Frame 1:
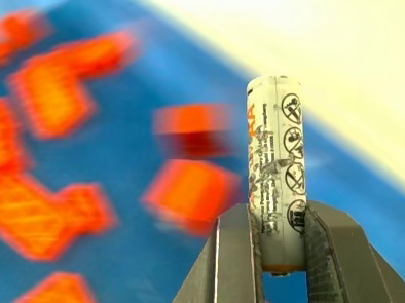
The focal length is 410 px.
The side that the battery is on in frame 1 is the right.
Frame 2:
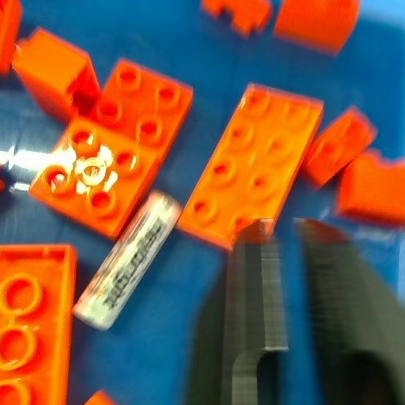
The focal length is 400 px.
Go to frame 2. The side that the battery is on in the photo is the left.
